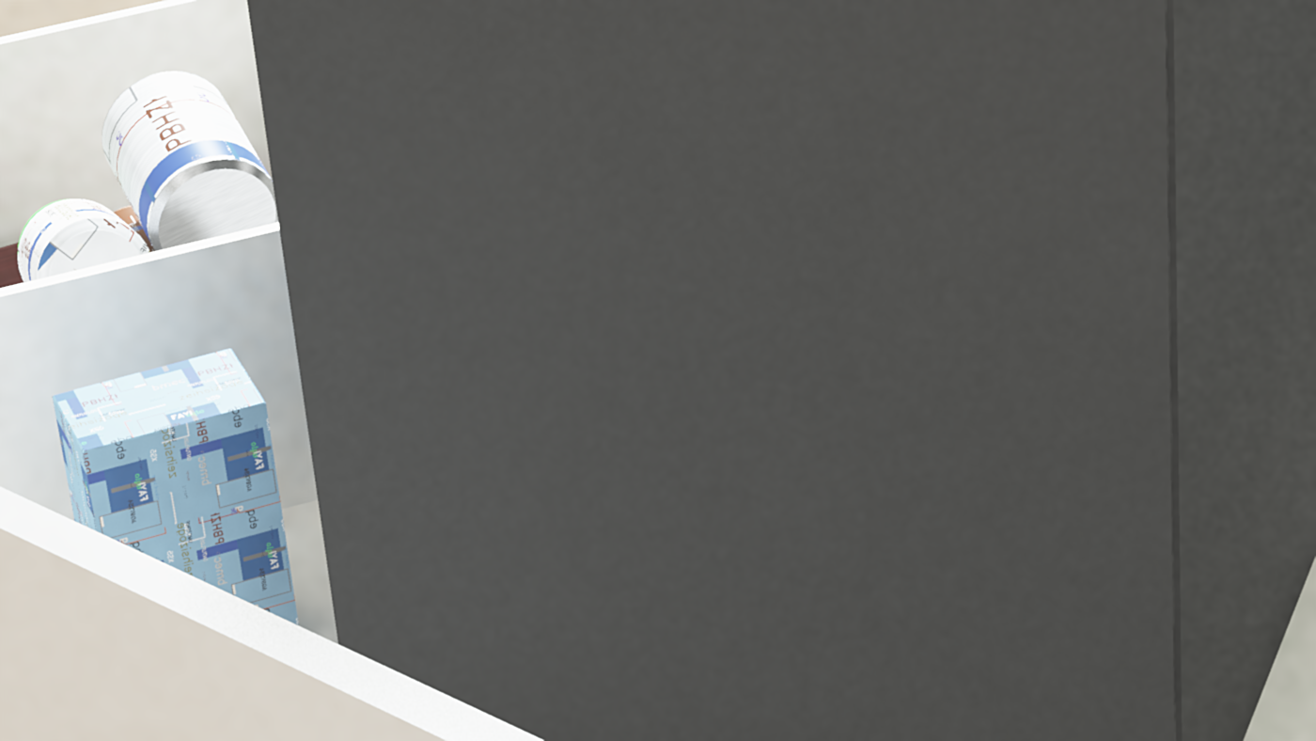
What's the 3D distance the can at (185, 162) to the surface at (285, 283)? (in m) Answer: 0.10 m
I want to know how far the surface at (67, 290) is from the surface at (810, 214). (in m) Answer: 0.52 m
the surface at (555, 515) or the can at (185, 162) nearer to camera Answer: the surface at (555, 515)
Does the gap between the lens and the surface at (285, 283) exceed 2.8 m? Answer: no
Please determine whether the surface at (810, 214) is closer to the camera than the surface at (67, 290). Answer: yes
Depth estimate for the surface at (1158, 313), please. (in m) Answer: 1.72 m
In this picture, how far from the camera is the surface at (213, 738)? (in m) Answer: 1.57 m
depth from camera for the surface at (858, 596)
(in m) Answer: 1.86 m
